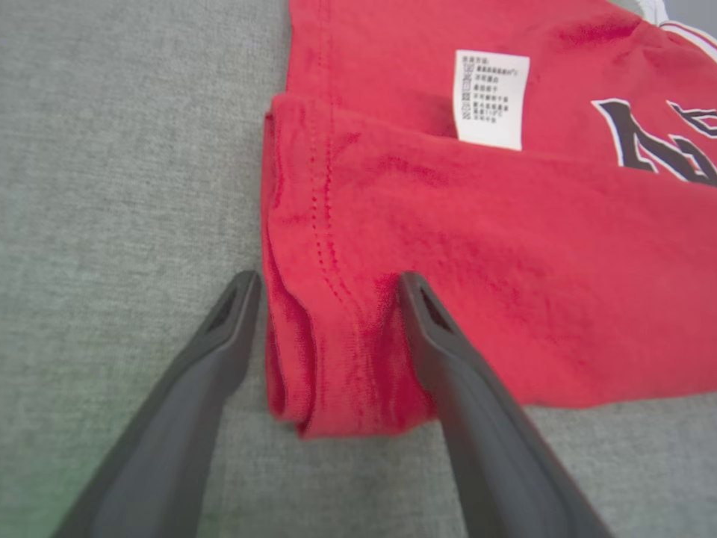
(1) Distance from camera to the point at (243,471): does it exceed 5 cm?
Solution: Yes.
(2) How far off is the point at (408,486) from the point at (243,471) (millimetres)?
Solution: 39 mm.
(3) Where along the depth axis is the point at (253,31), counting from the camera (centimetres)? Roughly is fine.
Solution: 13 cm.
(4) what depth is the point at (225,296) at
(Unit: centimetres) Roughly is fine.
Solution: 9 cm.
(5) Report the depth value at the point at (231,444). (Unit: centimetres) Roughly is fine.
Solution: 8 cm.
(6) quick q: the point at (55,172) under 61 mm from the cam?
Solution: No.
